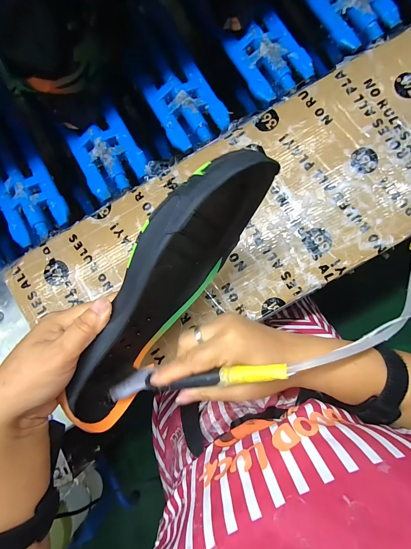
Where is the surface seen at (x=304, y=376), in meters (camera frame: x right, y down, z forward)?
(0.081, 0.085, 0.218)

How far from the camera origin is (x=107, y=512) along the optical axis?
34.88 inches

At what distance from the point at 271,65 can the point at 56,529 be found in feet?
2.29

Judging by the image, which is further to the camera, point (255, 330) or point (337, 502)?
point (255, 330)

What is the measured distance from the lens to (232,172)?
0.566 feet

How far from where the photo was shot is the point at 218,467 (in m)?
0.21

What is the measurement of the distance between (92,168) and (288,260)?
32.8 cm

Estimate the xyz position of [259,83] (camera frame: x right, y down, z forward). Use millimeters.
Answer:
(81, -278, 424)

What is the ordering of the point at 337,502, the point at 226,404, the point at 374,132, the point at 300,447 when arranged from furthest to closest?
the point at 374,132
the point at 226,404
the point at 300,447
the point at 337,502

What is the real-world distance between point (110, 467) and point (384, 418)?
103.9 centimetres

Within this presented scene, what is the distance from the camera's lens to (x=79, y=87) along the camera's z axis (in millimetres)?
394

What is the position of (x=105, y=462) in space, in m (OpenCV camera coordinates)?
(-0.358, 0.678, 0.937)

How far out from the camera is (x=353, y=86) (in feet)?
1.21

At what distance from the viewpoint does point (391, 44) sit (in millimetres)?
372

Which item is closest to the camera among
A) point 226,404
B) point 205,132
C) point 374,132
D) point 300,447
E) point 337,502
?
point 337,502

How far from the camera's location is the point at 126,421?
1018 millimetres

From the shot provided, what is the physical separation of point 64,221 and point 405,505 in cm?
48.2

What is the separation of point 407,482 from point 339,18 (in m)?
0.57

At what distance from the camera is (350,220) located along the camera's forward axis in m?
0.35

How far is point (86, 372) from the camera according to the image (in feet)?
0.68

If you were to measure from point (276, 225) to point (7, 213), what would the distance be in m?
0.41

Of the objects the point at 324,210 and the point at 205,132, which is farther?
the point at 205,132

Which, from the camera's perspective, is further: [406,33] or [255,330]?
[406,33]
